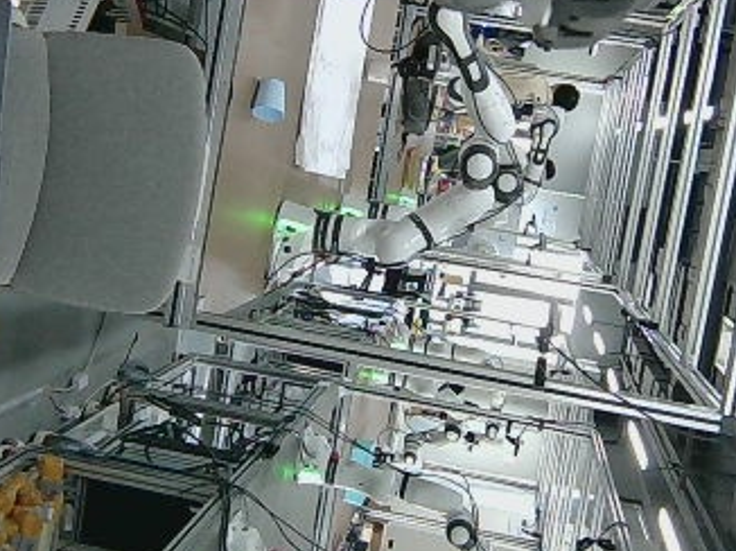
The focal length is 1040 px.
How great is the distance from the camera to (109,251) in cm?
125.2

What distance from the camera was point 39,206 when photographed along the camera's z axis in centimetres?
126.5

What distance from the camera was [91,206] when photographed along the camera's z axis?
49.25 inches

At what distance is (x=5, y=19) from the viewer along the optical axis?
2.788ft

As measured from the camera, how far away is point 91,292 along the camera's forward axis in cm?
126.1

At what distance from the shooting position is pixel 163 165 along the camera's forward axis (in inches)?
48.46

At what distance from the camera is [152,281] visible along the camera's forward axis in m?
1.247
